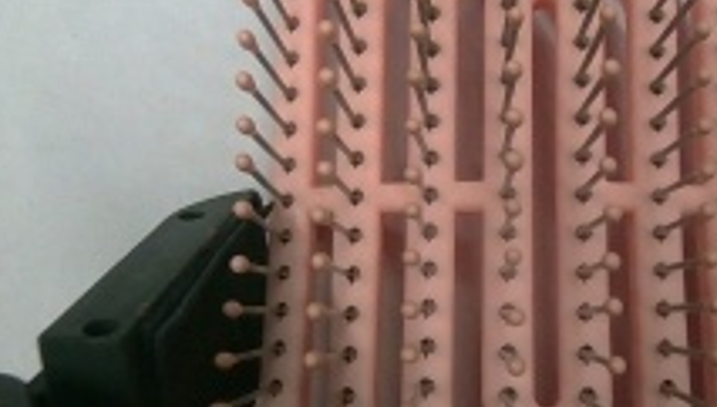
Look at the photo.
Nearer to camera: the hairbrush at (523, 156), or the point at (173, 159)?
Pretty sure it's the hairbrush at (523, 156).
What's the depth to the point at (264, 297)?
The depth is 8.4 centimeters.
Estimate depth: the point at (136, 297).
Depth: 7.0 centimeters.
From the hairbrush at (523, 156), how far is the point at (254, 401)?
4.0 centimeters
